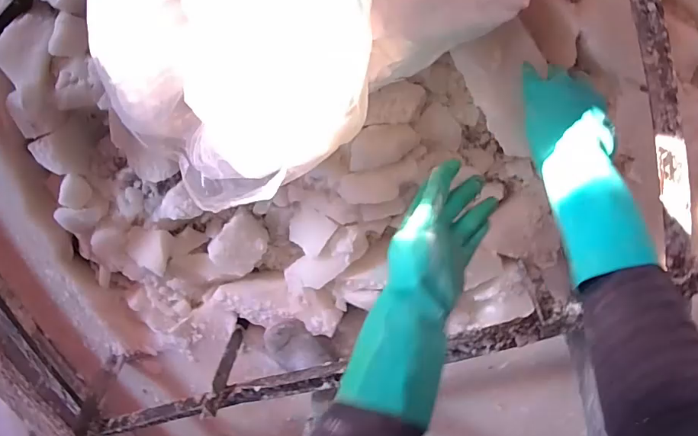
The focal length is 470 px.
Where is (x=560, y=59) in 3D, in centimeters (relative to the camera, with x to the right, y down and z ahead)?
(29.1, -23.7, 60.0)

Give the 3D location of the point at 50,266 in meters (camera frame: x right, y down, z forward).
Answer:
(-0.619, 0.073, 0.822)

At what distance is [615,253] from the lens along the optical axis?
33.9cm

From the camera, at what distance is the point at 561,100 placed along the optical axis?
1.459 ft

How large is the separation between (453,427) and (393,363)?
651 mm

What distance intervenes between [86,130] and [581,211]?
80.7 cm

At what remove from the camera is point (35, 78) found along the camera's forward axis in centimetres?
63.1

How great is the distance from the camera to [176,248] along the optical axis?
790 millimetres

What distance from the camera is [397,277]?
0.440 m

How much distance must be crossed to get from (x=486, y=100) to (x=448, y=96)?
0.096 m

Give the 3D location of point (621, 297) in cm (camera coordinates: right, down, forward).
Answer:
(20.6, 5.7, 31.2)

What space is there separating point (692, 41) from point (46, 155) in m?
1.045

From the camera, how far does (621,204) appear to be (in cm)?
35.0

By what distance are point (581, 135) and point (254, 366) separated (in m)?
0.717

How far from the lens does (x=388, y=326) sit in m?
0.409

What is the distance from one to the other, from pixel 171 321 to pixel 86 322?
0.243 metres

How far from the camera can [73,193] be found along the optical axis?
75.8 cm

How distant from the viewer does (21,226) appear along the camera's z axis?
797 millimetres
